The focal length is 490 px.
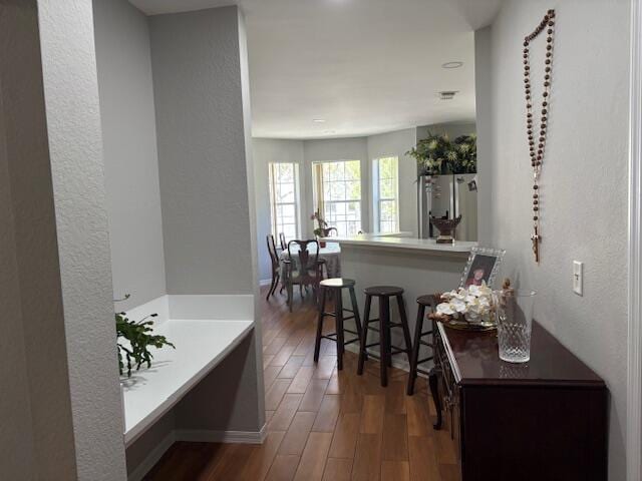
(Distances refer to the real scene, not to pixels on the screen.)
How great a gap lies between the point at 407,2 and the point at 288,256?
4270mm

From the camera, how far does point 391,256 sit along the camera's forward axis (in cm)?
402

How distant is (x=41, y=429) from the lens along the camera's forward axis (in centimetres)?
122

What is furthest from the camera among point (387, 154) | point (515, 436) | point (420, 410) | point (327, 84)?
point (387, 154)

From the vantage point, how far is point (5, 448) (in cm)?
126

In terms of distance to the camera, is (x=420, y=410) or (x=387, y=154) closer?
(x=420, y=410)

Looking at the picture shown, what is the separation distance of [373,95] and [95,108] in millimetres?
4142

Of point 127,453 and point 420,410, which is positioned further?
point 420,410

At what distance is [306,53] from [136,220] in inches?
70.5

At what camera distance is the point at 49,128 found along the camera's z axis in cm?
115

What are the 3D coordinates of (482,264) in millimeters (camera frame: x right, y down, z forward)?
(854, 125, 2619)

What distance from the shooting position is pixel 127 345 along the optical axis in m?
2.26

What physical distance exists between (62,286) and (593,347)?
1.53 metres

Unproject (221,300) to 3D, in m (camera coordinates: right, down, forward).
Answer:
(-0.58, 0.35, 2.87)

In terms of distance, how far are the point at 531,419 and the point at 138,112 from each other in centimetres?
234

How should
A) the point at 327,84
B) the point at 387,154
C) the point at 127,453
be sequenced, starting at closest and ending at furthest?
the point at 127,453 → the point at 327,84 → the point at 387,154

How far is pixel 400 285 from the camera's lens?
397cm

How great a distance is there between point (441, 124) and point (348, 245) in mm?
3846

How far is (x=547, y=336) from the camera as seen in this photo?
197 centimetres

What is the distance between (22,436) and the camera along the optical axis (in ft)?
4.08

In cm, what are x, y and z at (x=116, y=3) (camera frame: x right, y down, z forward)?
(-102, -119, 247)

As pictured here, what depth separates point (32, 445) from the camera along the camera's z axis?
123cm

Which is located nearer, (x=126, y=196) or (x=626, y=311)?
(x=626, y=311)
